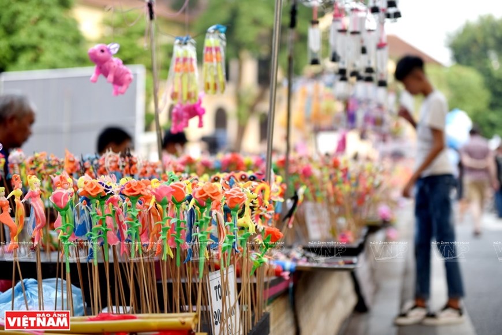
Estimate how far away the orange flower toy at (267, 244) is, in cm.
439.5
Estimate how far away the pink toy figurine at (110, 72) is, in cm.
607.8
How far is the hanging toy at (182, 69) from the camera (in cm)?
644.1
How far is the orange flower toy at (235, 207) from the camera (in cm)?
399.8
